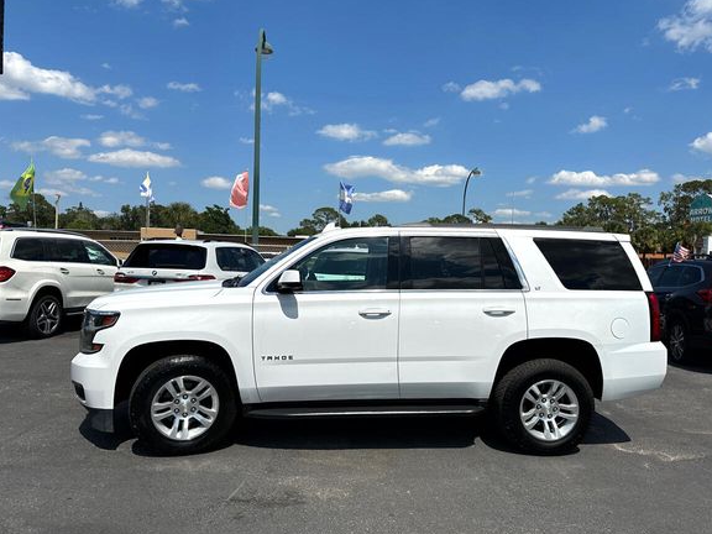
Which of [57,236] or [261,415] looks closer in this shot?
[261,415]

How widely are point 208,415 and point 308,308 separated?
3.95ft

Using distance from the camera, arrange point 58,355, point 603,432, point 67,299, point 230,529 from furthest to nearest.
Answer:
1. point 67,299
2. point 58,355
3. point 603,432
4. point 230,529

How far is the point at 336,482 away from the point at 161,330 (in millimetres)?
1810

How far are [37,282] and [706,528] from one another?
32.9 ft

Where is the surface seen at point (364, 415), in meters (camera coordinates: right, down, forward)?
(0.07, 1.22, 4.72)

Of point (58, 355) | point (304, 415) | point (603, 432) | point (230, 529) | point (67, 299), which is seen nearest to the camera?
point (230, 529)

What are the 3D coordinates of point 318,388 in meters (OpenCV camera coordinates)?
(-0.30, 0.99, 4.68)

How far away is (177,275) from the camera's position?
9.48m

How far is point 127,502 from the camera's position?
3880mm

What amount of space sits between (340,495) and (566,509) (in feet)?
5.03

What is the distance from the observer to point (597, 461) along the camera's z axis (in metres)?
4.73

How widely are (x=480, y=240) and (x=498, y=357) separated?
103cm

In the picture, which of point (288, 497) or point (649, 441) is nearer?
point (288, 497)

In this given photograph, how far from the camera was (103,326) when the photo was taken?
4658mm

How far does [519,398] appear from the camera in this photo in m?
4.77

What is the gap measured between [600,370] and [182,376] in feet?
11.6

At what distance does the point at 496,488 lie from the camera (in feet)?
13.6

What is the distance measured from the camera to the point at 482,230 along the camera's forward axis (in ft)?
16.7

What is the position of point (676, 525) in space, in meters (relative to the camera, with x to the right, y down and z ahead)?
(2.03, 1.64, 3.60)

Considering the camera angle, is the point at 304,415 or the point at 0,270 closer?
the point at 304,415

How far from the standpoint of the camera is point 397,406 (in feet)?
15.7

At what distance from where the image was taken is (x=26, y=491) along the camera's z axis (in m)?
4.04
